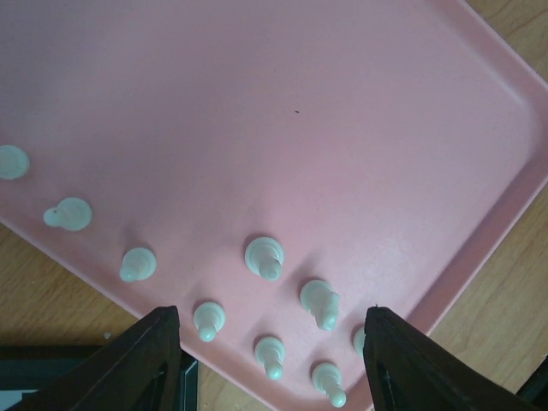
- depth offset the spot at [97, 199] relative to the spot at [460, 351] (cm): -3
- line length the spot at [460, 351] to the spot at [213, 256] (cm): 15
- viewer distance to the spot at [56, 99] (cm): 16
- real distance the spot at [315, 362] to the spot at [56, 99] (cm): 19
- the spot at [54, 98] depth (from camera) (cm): 16
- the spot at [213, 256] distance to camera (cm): 17
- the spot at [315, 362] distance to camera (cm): 18
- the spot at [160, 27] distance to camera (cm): 16
